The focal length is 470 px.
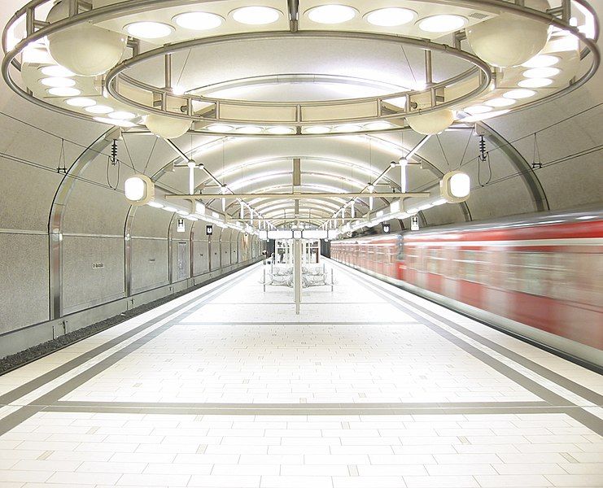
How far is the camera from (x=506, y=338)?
28.4 feet

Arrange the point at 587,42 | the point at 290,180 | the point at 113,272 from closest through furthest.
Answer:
the point at 587,42 < the point at 113,272 < the point at 290,180

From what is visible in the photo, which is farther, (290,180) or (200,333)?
(290,180)

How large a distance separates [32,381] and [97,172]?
5705 millimetres

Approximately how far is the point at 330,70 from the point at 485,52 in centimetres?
608

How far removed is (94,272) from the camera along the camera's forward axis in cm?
1197

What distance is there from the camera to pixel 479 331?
9.38 m

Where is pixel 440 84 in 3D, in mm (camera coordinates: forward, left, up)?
(4730, -1397, 1605)

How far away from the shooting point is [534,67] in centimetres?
380

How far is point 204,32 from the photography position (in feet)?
10.7

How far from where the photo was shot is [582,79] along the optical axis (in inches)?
158

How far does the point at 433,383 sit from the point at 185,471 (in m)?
3.47

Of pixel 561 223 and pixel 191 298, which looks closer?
pixel 561 223

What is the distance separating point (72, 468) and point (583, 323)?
22.1 ft

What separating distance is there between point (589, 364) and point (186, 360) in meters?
5.92

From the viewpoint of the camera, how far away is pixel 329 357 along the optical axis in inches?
295

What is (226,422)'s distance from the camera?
15.9 ft

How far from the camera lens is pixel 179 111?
16.3 ft

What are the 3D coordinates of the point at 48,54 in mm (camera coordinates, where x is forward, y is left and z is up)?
(3602, 1934, 1446)

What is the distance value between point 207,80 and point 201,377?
5.59 meters

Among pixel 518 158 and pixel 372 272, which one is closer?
pixel 518 158

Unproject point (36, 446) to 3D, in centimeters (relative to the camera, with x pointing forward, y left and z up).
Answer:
(435, 245, -187)

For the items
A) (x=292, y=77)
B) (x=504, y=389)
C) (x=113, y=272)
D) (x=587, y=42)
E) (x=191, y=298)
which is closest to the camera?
(x=587, y=42)
